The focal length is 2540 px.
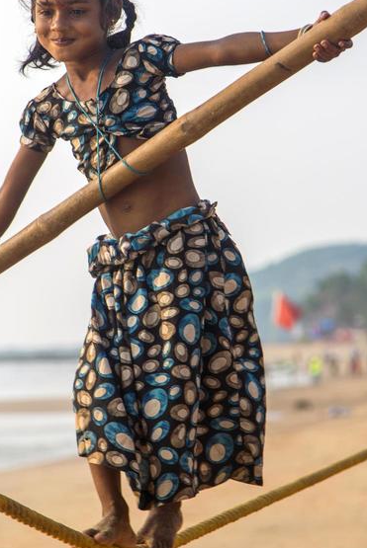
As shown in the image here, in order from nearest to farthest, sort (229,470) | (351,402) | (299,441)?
(229,470)
(299,441)
(351,402)

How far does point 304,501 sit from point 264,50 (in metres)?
28.9

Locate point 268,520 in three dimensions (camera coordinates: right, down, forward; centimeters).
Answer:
(107, 311, 3209)

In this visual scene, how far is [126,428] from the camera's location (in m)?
6.23

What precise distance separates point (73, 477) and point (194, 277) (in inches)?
1466

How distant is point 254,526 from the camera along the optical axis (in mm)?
31651

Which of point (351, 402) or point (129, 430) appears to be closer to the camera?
point (129, 430)

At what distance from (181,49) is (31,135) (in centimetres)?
69

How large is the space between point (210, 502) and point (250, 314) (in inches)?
1161

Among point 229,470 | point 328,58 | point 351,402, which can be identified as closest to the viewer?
point 328,58

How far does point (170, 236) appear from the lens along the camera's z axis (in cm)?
626

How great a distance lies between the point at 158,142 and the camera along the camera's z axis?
5761 mm

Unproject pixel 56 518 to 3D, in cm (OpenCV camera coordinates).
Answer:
(-175, 339, 3527)

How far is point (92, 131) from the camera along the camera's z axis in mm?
6408

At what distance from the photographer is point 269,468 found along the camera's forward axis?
141 feet

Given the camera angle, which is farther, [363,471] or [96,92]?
[363,471]

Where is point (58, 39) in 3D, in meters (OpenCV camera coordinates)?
(-0.31, -0.58, 6.25)

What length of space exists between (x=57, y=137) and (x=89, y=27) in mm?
487

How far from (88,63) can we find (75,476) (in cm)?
3735

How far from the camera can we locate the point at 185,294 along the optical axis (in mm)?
6219

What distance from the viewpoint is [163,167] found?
636 centimetres

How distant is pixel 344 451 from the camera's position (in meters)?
47.5

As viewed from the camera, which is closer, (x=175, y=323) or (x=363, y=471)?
(x=175, y=323)
